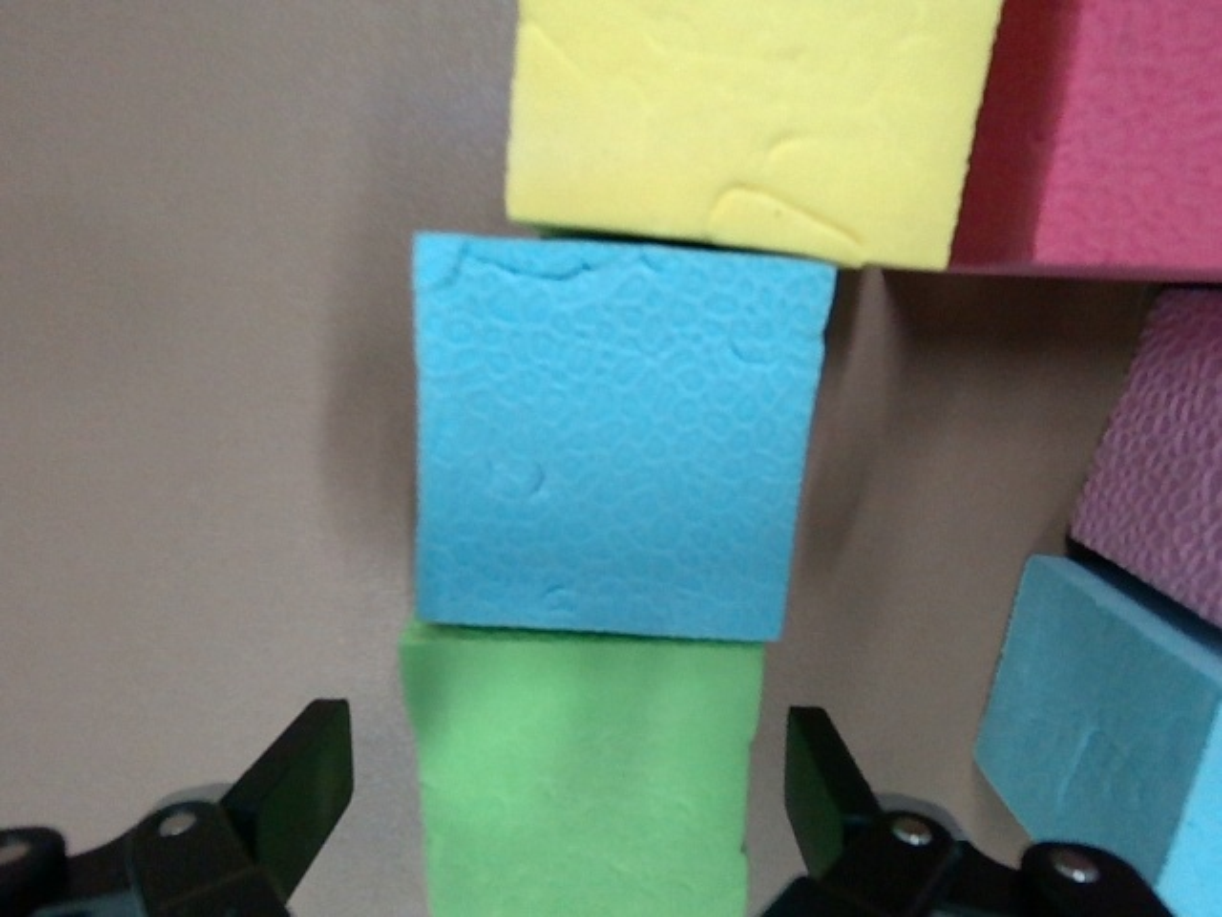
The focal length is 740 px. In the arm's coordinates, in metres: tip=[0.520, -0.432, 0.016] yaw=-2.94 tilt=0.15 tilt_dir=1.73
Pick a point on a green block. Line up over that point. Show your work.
Green block: at (573, 784)
Spot straight below the gripper: (570, 746)
Gap right in the image ≈ 0.003 m
Gap up in the image ≈ 0.017 m (measured in the arm's xy plane; from this camera angle, the point appears below the landing spot)
Image right, in the arm's axes = (cos(yaw), sin(yaw)) = (cos(-2.94), sin(-2.94)) = (-0.980, -0.200)
Image up, in the arm's axes = (-sin(yaw), cos(yaw)) = (0.200, -0.980)
Move = gap right * image right + gap up * image up = 0.003 * (-0.980, -0.200) + 0.017 * (0.200, -0.980) = (0.000, -0.017) m
New position = tip + move = (0.520, -0.432) + (0.000, -0.017) = (0.520, -0.449) m
Length of the move = sqrt(0.000^2 + (-0.017)^2) = 0.017 m
Lined up before moving (within 0.02 m)? 0.017 < 0.02, so yes
